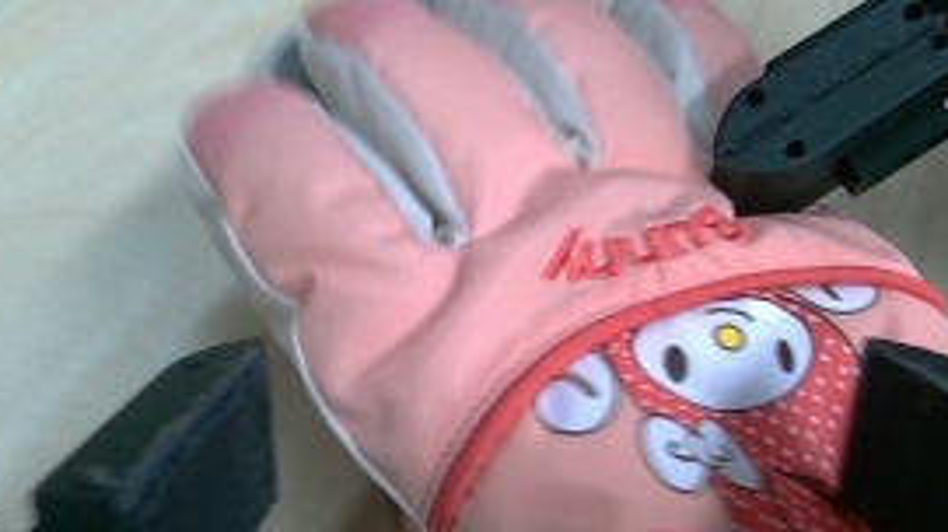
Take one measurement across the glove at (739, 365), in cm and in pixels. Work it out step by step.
True size: about 7.5 cm
Opposite edges: (419, 527), (919, 276)
Size in pixels = sqrt((919 - 419)^2 + (527 - 276)^2) = 559 px
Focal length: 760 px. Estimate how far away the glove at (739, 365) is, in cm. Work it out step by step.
Depth = focal length * true size / size in pixels = 760 * 7.5 / 559 = 10.2 cm
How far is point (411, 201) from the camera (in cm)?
11.4
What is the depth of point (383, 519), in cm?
15.2
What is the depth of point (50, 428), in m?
0.139
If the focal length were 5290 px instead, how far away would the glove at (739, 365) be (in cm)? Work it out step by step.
Depth = focal length * true size / size in pixels = 5290 * 7.5 / 559 = 71.0 cm
